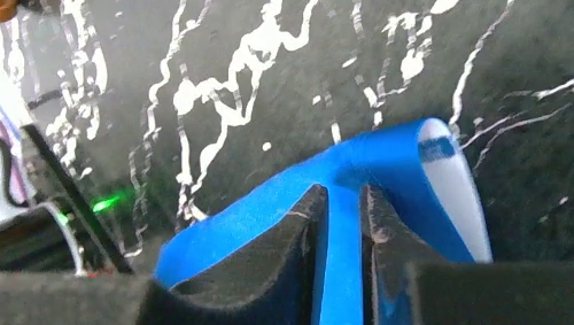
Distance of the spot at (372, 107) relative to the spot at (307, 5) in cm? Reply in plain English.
About 4.0 centimetres apart.
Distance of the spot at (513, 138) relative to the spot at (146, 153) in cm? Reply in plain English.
About 22.0 centimetres apart.
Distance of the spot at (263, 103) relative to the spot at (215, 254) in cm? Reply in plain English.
About 8.3 centimetres apart.
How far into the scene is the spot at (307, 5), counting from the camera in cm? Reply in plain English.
15.9 centimetres, roughly.
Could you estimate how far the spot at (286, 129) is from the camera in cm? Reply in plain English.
The spot at (286, 129) sits about 19.0 centimetres away.
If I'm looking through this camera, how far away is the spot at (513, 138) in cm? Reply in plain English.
12.0 centimetres.
